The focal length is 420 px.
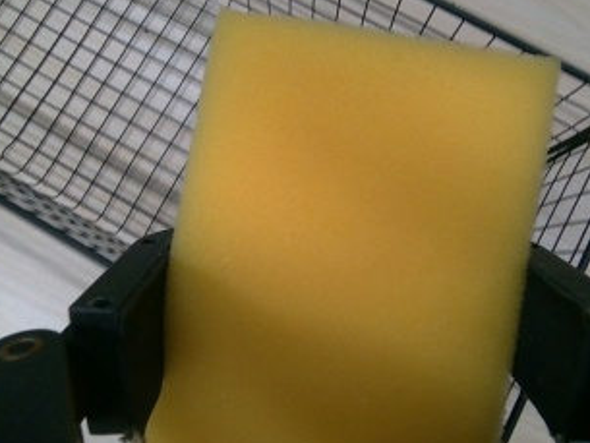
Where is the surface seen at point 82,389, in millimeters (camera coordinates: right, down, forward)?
(-34, 27, 67)

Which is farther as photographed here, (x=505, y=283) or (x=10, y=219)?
(x=10, y=219)

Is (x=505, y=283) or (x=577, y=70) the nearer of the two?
(x=505, y=283)

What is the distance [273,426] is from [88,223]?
0.582 ft

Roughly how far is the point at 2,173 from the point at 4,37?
0.082 metres

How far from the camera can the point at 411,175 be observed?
7.6 cm

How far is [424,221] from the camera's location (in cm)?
7.6

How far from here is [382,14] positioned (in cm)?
23.8

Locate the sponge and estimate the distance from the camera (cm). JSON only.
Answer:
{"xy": [364, 252], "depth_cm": 7.7}

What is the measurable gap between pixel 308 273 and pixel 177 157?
0.561ft

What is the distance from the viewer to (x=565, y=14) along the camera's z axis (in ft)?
0.780

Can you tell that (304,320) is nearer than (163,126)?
Yes

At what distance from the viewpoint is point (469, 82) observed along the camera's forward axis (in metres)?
0.076

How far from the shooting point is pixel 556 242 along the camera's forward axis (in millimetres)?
222

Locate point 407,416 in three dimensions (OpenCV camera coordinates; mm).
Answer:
(21, 36, 77)

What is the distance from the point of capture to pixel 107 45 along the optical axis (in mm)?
237

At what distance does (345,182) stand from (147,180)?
175 millimetres

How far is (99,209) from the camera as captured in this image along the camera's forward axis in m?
0.225
